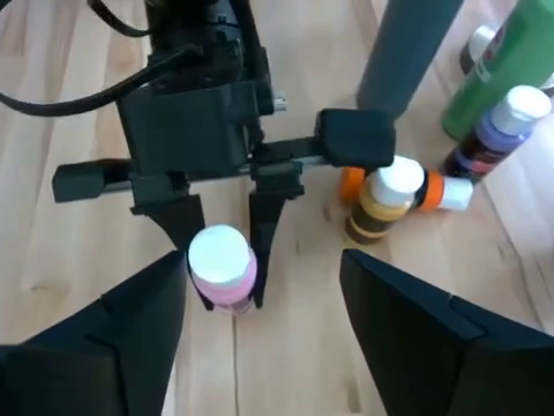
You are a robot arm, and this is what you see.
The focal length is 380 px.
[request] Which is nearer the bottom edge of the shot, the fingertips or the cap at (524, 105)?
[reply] the fingertips
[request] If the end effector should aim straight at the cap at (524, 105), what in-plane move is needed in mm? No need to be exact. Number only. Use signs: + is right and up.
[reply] (178, 31)
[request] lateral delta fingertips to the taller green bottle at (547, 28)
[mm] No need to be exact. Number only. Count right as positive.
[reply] 189
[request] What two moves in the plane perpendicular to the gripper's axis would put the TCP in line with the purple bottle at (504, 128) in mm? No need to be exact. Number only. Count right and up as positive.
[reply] (174, 15)
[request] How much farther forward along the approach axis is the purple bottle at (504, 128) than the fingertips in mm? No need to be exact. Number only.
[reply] 164
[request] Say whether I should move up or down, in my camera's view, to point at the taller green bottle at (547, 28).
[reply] up
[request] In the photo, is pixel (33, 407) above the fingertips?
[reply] no
